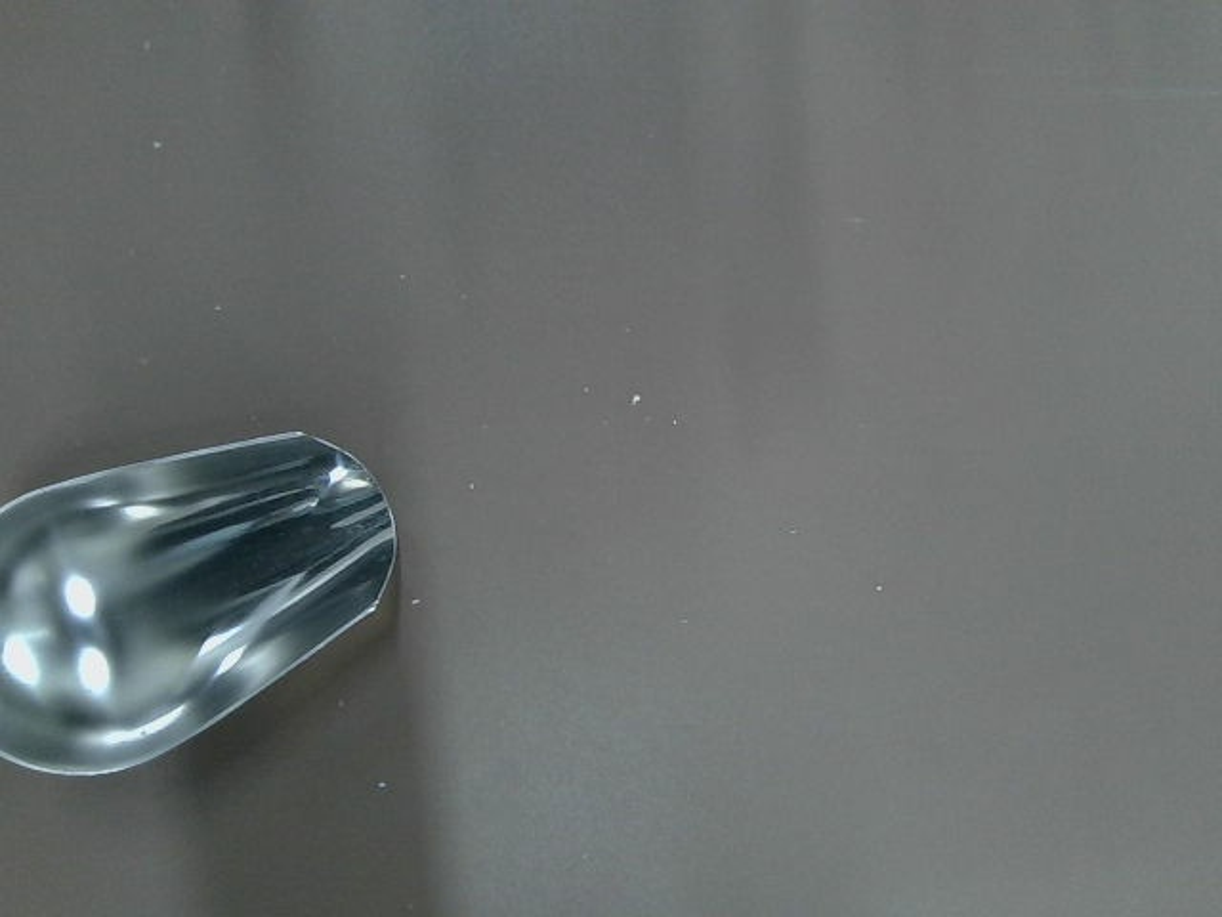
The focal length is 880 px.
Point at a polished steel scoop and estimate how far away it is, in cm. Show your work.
Position in the image: (167, 583)
Endpoints: (157, 459), (215, 720)
Size in the image = sqrt((215 - 157)**2 + (720 - 459)**2) = 267 px
Real size ~ 9.4 cm
Distance = focal length * real size / size in the image = 880 * 9.4 / 267 = 31.0 cm
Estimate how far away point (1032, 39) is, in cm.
34.9
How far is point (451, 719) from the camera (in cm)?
34.4
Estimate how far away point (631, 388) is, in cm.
34.5
